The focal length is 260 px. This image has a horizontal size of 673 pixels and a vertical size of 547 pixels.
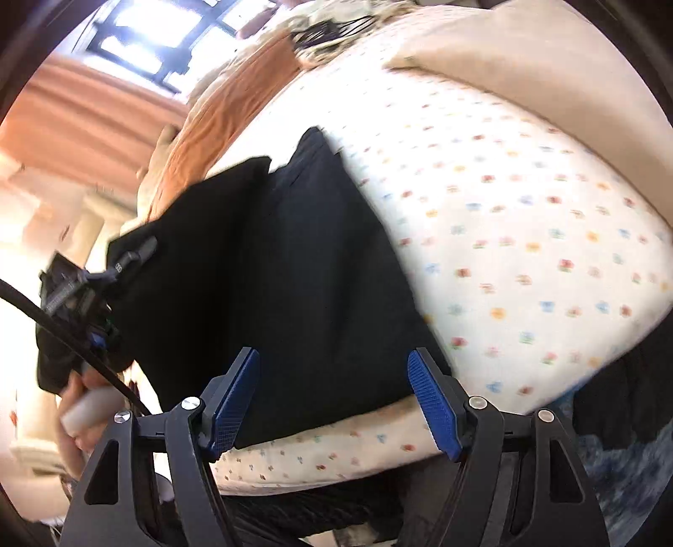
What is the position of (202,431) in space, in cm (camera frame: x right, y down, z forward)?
(-3.9, 4.4, 6.1)

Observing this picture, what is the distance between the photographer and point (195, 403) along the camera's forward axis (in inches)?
2.75

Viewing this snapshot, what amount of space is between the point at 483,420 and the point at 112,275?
219mm

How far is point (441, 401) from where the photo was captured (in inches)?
2.89

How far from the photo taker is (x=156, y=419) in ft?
0.207

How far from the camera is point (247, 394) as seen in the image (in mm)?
94

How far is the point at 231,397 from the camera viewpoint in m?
0.079

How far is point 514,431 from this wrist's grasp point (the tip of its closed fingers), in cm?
9.2

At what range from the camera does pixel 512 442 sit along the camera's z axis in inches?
2.14

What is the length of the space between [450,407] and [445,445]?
13 mm

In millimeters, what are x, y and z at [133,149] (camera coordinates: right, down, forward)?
(-1340, -916, 1186)

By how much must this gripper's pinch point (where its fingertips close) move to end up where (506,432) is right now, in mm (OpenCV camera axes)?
(53, 9, -73)

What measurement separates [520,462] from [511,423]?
0.60 inches

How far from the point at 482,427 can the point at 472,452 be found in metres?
0.010

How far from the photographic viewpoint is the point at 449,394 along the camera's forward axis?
0.075 metres

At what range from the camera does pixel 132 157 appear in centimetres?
122.0

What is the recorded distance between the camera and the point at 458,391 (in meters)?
0.077

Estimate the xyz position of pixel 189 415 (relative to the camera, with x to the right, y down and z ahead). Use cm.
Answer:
(-4.3, 4.0, 6.3)

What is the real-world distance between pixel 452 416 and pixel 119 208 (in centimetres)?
207.2
